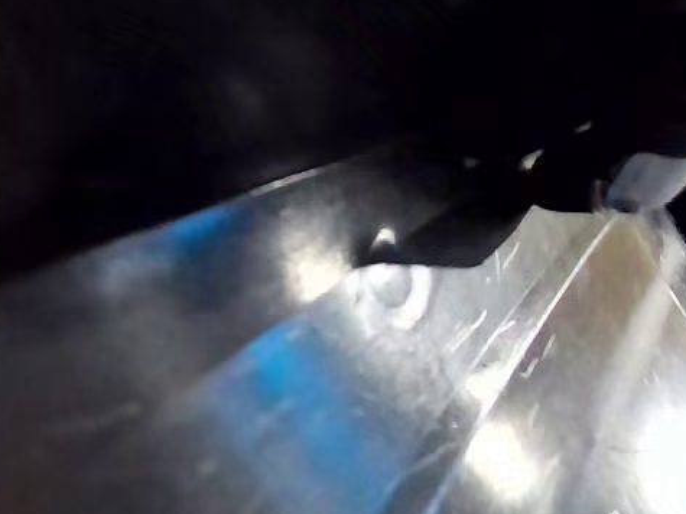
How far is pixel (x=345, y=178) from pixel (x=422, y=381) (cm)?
3.6 centimetres
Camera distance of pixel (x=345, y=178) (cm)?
That's 7.2 centimetres.
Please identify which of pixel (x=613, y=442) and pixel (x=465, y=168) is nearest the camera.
The nearer one is pixel (x=465, y=168).
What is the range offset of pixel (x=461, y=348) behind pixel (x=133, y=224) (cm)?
The gap is 2.6 centimetres.
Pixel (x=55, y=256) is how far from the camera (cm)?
Around 5.1 centimetres.
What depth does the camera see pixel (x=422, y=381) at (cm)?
Estimated at 7.5 centimetres.
